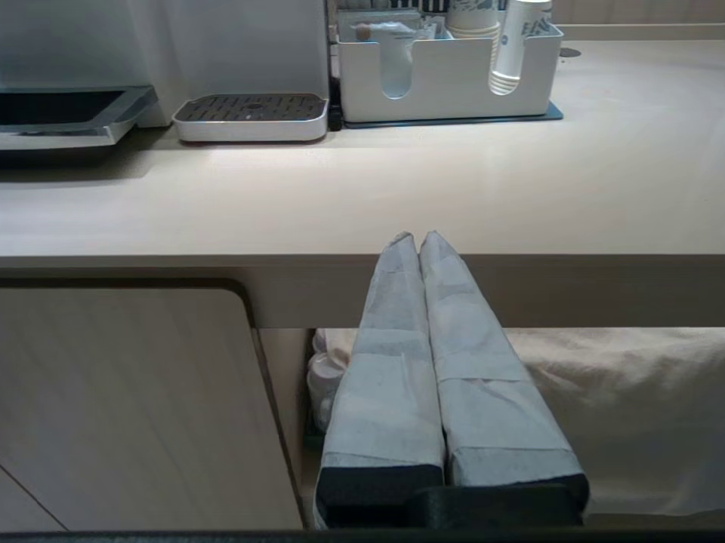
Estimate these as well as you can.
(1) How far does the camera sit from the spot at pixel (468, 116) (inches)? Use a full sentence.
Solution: The z-distance from the camera to the spot at pixel (468, 116) is 25.7 inches.
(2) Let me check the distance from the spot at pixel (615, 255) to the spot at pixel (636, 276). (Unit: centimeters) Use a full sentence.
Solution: A string stretched from the spot at pixel (615, 255) to the spot at pixel (636, 276) would measure 3.5 centimeters.
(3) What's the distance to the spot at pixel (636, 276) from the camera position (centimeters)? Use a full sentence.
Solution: From the viewpoint of this photo, the spot at pixel (636, 276) is 44.2 centimeters away.
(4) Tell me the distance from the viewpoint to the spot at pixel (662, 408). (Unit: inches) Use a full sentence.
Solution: The camera sees the spot at pixel (662, 408) at a depth of 28.6 inches.
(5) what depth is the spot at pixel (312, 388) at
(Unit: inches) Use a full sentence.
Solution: The distance between the lens and the spot at pixel (312, 388) is 29.6 inches.
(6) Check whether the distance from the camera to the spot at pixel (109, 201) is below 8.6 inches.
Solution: No
